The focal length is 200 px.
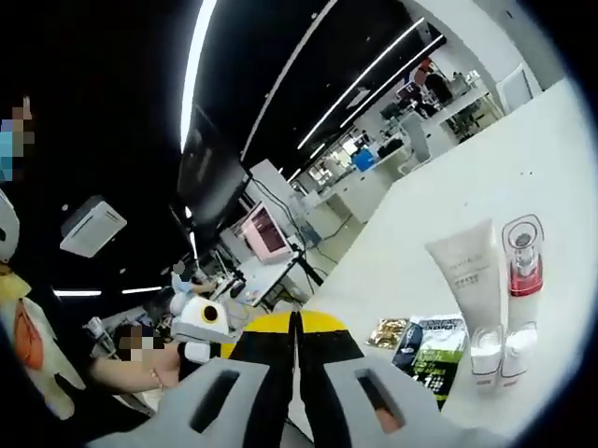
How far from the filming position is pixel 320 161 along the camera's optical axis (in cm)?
508.4

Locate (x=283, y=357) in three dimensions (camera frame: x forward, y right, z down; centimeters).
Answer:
(6.3, -0.5, 5.1)

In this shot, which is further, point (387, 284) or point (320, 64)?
point (320, 64)

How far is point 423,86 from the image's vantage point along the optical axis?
9.754ft

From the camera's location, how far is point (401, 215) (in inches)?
26.14

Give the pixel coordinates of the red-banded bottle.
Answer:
(522,264)

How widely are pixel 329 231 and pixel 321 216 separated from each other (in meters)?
0.334

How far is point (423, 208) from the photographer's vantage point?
561 mm

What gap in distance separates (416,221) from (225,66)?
2598 millimetres

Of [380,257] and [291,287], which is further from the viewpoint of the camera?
[291,287]

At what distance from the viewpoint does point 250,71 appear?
2.051 m

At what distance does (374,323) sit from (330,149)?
5.430m

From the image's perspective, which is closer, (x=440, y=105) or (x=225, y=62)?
(x=225, y=62)

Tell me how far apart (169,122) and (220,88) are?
2.699ft

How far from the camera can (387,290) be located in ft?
1.304

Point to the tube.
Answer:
(464,271)

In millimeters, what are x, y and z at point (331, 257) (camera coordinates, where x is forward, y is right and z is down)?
(2998, 539, 499)

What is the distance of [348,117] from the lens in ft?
16.279

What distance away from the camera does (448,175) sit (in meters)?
0.578

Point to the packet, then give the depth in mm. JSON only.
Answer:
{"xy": [432, 350], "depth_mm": 187}
